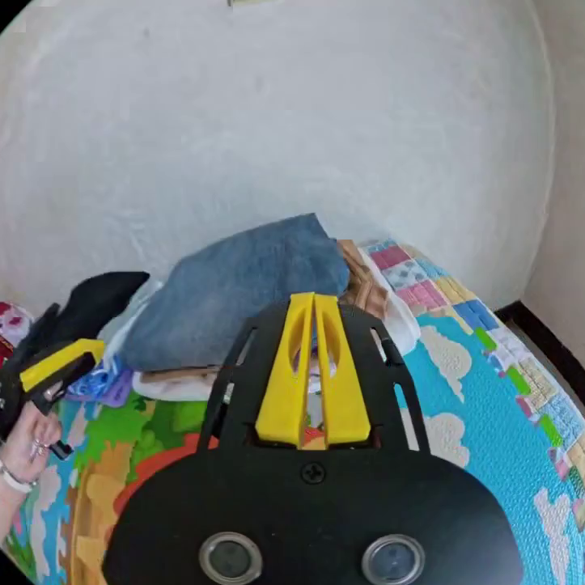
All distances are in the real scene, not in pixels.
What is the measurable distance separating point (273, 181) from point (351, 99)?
321 millimetres

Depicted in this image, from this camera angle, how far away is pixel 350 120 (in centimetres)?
50.5

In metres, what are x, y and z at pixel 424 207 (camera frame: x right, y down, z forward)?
(0.457, -0.302, 0.677)

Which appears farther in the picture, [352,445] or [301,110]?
[301,110]

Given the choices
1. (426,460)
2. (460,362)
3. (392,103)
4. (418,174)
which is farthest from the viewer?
(418,174)

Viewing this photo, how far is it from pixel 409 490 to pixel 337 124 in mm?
698

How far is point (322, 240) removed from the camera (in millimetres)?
421

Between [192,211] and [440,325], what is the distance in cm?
69.7

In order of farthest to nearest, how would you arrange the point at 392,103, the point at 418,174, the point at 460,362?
the point at 418,174 > the point at 392,103 > the point at 460,362

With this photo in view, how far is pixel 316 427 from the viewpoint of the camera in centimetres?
29.2

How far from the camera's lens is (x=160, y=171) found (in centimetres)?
53.7

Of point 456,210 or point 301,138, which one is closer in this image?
point 301,138

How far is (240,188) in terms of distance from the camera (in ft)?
1.947

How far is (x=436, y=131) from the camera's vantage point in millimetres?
520

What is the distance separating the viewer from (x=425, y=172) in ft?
1.980

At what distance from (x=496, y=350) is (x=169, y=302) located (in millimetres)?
648

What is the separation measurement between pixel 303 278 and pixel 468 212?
823mm

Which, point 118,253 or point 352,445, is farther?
point 118,253

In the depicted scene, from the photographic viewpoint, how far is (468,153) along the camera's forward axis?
0.558 m

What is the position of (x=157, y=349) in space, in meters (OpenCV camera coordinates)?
(-0.239, 0.097, 0.355)

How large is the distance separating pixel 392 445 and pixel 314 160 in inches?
25.95

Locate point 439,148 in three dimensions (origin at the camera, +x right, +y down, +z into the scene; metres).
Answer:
(0.471, -0.479, 0.554)

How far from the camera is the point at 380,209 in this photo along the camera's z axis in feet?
2.203
